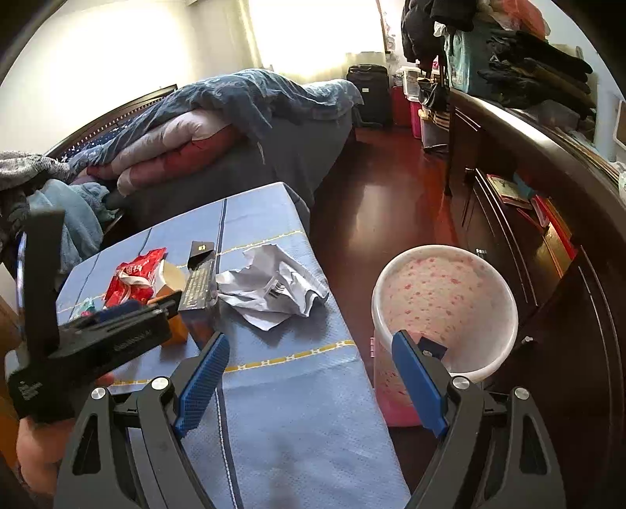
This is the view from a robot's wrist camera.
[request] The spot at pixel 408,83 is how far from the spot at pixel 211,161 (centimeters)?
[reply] approximately 204.5 cm
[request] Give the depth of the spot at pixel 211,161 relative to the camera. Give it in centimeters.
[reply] approximately 52.1 cm
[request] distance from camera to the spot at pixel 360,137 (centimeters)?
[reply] approximately 202.1 cm
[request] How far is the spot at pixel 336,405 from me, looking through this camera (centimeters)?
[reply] approximately 14.9 cm
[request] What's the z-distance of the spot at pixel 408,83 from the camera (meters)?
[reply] approximately 1.523 m
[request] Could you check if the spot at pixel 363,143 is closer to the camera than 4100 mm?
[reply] yes
